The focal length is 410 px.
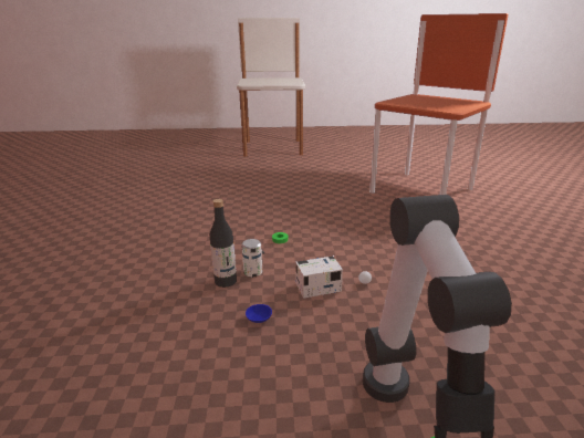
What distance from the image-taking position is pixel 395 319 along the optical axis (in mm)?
850

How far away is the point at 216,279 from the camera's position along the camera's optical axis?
4.578 feet

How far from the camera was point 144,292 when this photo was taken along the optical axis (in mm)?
1378

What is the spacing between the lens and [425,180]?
2.328 metres

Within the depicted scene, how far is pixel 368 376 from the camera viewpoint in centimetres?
98.3

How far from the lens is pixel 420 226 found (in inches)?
27.07

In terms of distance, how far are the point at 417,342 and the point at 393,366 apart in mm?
234

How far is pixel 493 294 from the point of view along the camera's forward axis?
1.966 feet

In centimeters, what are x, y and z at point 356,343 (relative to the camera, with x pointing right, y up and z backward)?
(18.0, -34.7, -113.7)

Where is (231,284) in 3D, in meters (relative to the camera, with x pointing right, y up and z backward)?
(-0.204, -0.225, -1.403)

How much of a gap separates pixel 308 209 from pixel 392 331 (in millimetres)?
1150

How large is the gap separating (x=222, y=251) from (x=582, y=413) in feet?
3.406

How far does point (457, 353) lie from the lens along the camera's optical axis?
0.624m

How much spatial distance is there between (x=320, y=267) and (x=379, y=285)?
0.734 feet

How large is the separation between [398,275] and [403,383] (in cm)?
33.3

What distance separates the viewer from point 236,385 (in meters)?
1.013

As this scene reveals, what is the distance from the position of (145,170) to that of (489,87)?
77.39 inches

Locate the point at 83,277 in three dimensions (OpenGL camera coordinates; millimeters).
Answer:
(-734, -206, -1470)

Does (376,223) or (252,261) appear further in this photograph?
(376,223)
